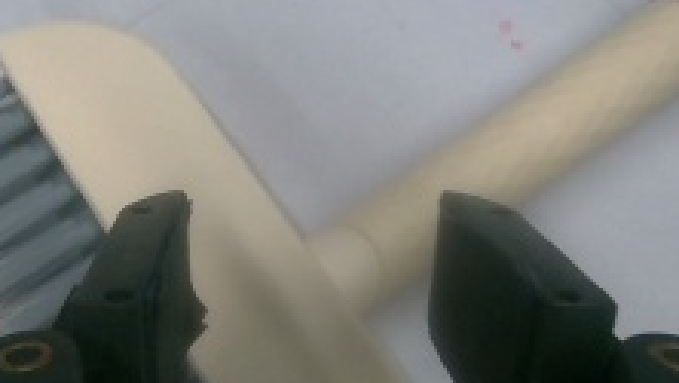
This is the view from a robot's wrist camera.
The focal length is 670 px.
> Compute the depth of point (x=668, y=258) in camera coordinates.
Approximately 17.2cm.
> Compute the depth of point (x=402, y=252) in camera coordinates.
Approximately 14.9cm.
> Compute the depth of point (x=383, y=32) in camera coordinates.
Approximately 18.2cm.
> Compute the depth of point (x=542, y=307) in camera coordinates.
Approximately 7.5cm.
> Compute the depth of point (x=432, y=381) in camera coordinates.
Approximately 14.7cm.
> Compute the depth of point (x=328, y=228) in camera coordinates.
Approximately 15.4cm.
